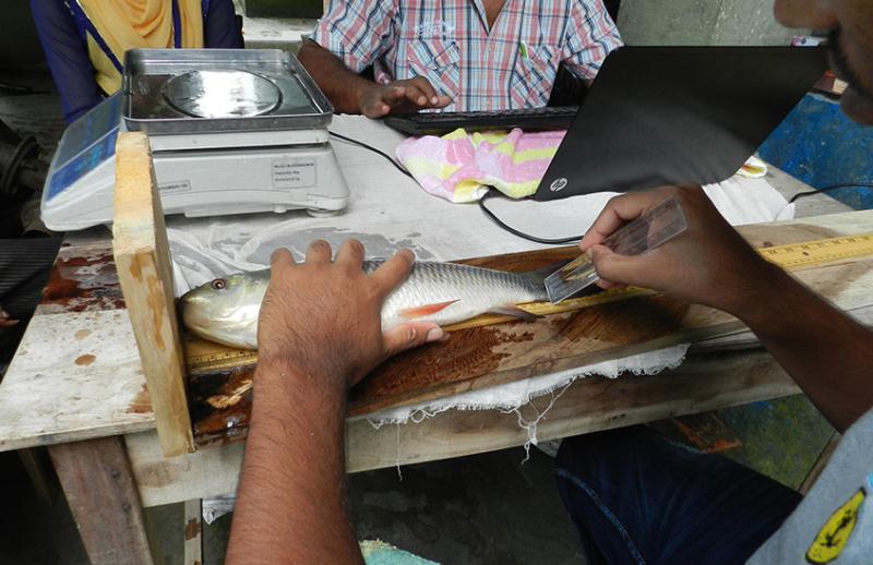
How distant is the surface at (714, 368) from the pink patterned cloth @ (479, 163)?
About 37.3 cm.
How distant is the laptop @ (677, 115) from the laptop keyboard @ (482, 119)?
About 25.1 cm.
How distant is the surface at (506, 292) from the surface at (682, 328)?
About 16.3 cm.
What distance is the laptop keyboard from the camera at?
About 91.5 cm.
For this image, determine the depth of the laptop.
About 79.0 cm.
